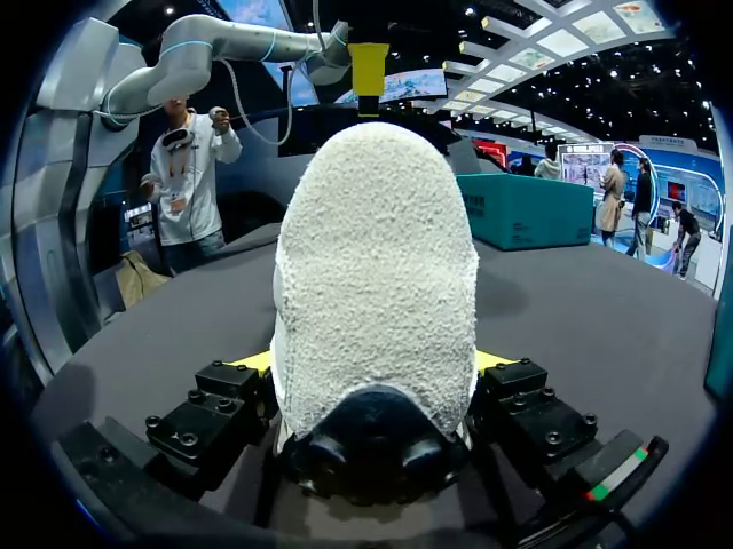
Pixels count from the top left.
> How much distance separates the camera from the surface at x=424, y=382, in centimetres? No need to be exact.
6 cm
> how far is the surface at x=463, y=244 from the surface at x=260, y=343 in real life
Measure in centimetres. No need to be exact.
18 cm
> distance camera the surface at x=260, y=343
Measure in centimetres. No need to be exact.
18 cm
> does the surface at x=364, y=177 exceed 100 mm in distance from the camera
nope
